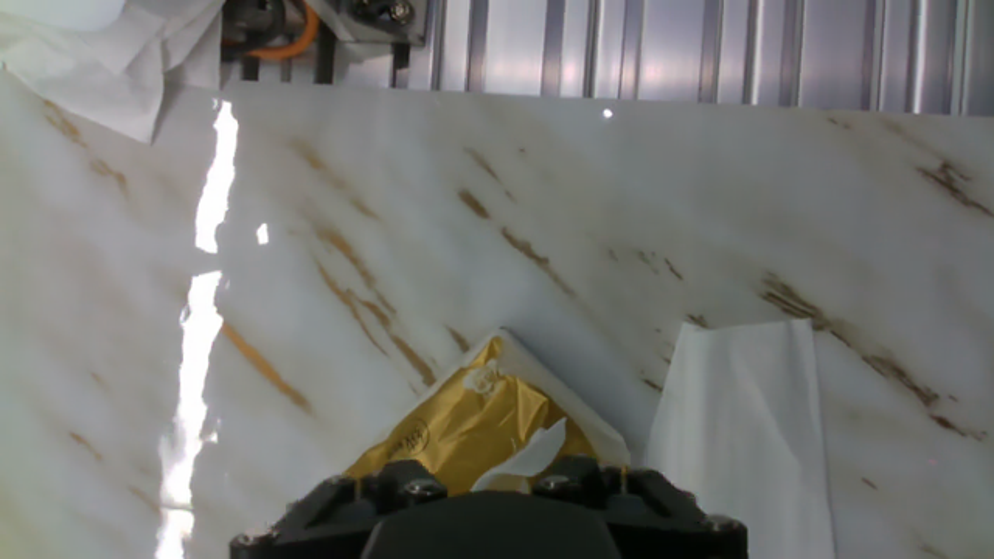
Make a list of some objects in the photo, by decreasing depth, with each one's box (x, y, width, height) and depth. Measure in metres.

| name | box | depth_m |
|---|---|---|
| white paper tissue | [0, 0, 222, 143] | 0.359 |
| white paper tissue | [646, 320, 190, 239] | 0.344 |
| gold tissue packet | [346, 329, 283, 166] | 0.320 |

